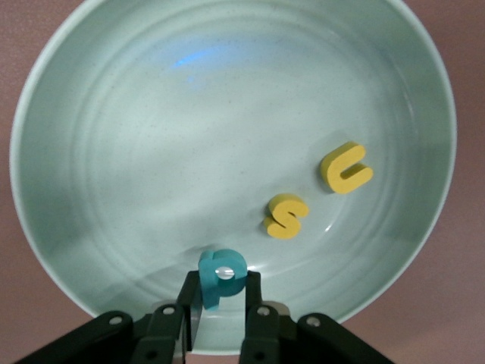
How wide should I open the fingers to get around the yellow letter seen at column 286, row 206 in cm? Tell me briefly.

It measures about 2.0 centimeters.

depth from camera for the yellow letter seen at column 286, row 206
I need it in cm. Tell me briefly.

16.0 centimeters, roughly.

